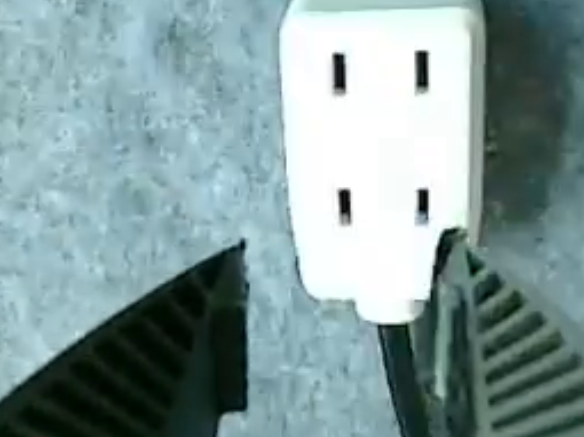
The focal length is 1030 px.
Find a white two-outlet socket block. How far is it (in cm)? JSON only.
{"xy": [379, 140], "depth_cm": 14.9}
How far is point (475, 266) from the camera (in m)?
0.12
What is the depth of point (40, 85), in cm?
17.8
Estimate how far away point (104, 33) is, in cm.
17.3
